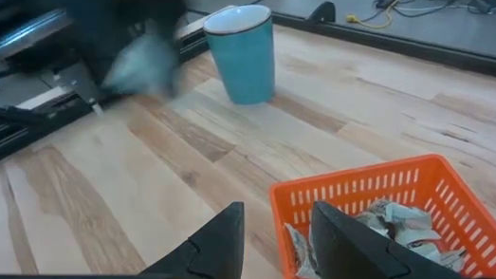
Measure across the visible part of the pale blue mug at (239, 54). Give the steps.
Real span ≈ 8.6 cm
Endpoints: (212, 57), (273, 52)
Span in pixels = √((273 - 212)² + (57 - 52)²) = 61 px
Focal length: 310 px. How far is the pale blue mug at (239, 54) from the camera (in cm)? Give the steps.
Distance = focal length × real span / span in pixels = 310 × 8.6 / 61 = 43.7 cm
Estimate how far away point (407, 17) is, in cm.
261.7
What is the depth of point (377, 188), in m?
0.28
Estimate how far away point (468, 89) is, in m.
0.41
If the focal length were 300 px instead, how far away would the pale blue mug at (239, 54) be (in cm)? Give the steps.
Distance = focal length × real span / span in pixels = 300 × 8.6 / 61 = 42.3 cm
